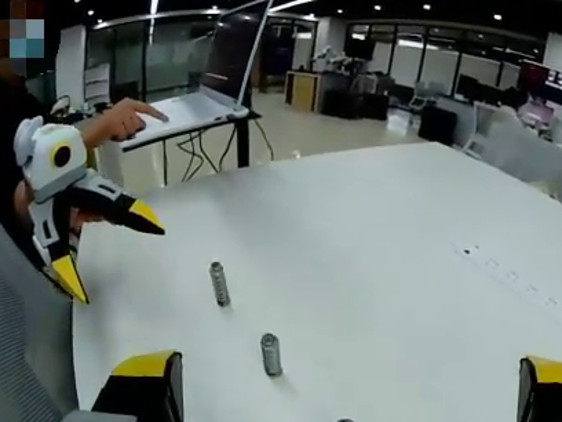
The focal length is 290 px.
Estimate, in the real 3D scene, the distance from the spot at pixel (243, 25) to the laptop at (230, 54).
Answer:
~3.0 inches
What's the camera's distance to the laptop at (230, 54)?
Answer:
~23.9 inches
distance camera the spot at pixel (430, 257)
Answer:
~15.9 inches
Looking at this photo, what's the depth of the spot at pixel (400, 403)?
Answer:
~8.3 inches
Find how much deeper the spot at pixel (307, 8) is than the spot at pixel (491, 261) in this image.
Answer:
~202.7 inches
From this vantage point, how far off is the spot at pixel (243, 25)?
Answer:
~21.9 inches
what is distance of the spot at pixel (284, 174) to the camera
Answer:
~26.5 inches
